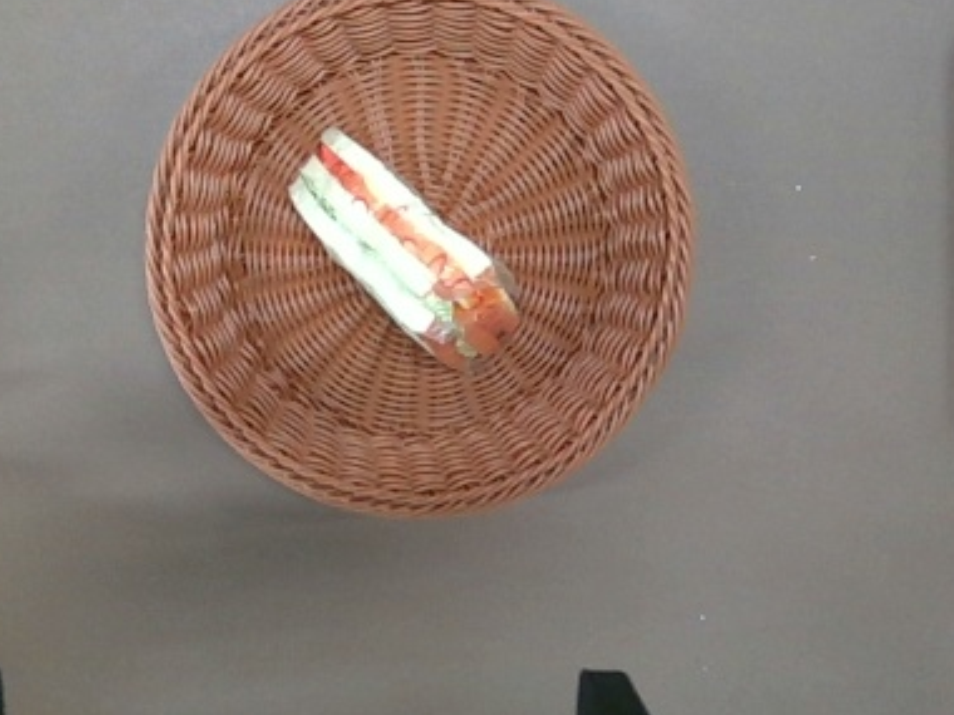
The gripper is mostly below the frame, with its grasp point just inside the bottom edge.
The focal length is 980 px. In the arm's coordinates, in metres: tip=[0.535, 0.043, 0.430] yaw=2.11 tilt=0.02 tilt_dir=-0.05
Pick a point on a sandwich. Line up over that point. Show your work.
Sandwich: at (402, 247)
Spot straight below the gripper: (352, 336)
Offset right in the image ~ 0.027 m
Offset up in the image ~ 0.057 m
Image right, in the arm's axes = (cos(yaw), sin(yaw)) = (cos(2.11), sin(2.11)) = (-0.513, 0.858)
Image up, in the arm's axes = (-sin(yaw), cos(yaw)) = (-0.858, -0.513)
Move = offset right * image right + offset up * image up = 0.027 * (-0.513, 0.858) + 0.057 * (-0.858, -0.513) = (-0.063, -0.006) m
Goal = tip + move = (0.535, 0.043) + (-0.063, -0.006) = (0.472, 0.037) m
Length of the move = sqrt((-0.063)**2 + (-0.006)**2) = 0.063 m
Lined up already (within 0.02 m)? 0.063 >= 0.02, so no
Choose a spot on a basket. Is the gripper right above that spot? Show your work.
Basket: at (239, 362)
Spot straight below the gripper: (352, 336)
Offset right in the image ~ -0.064 m
Offset up in the image ~ -0.012 m
Image right, in the arm's axes = (cos(yaw), sin(yaw)) = (cos(2.11), sin(2.11)) = (-0.513, 0.858)
Image up, in the arm's axes = (-sin(yaw), cos(yaw)) = (-0.858, -0.513)
Move = offset right * image right + offset up * image up = -0.064 * (-0.513, 0.858) + (-0.012) * (-0.858, -0.513) = (0.043, -0.049) m
Goal = tip + move = (0.535, 0.043) + (0.043, -0.049) = (0.578, -0.006) m
Length of the move = sqrt(0.043**2 + (-0.049)**2) = 0.065 m
Lined up (within 0.02 m)? 0.065 >= 0.02, so no
